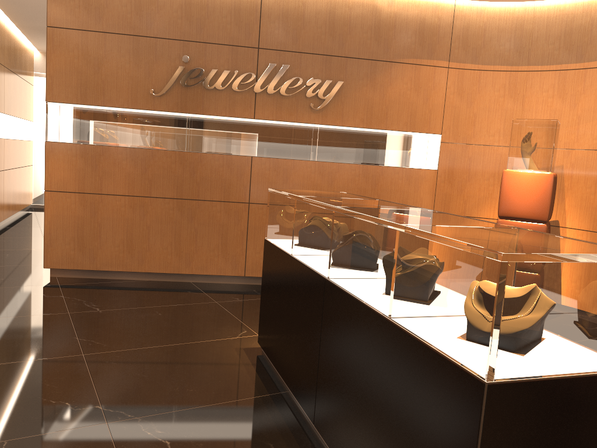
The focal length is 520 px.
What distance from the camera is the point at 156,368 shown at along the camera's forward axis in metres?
3.44

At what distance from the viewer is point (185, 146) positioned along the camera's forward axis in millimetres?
5567

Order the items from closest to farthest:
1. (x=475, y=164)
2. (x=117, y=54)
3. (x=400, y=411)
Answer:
(x=400, y=411), (x=117, y=54), (x=475, y=164)

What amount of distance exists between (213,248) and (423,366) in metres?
4.21

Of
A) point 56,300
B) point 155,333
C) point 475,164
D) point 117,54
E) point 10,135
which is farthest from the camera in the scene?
point 10,135

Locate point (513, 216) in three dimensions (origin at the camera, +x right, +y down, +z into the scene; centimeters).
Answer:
(212, -7, 510)

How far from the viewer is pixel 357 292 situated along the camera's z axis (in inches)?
90.4

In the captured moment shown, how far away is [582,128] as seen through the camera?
5.40m

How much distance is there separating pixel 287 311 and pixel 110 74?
353cm

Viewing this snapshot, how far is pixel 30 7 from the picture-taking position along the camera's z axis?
24.1 ft

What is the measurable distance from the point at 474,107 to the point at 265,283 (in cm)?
356

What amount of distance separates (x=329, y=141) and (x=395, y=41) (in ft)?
4.33

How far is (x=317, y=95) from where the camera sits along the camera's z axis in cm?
568

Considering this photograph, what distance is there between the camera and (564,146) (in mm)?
5532

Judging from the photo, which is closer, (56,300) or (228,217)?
(56,300)

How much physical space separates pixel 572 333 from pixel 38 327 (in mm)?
3818

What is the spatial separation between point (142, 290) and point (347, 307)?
3497 millimetres

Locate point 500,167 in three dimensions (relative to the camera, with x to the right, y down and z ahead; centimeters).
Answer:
(230, -65, 589)

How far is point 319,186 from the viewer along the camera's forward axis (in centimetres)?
581

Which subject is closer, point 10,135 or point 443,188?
point 443,188

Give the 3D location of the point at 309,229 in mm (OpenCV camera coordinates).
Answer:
(61, 31, 2919)

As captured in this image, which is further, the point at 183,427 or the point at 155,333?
the point at 155,333

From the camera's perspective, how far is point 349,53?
5664 mm
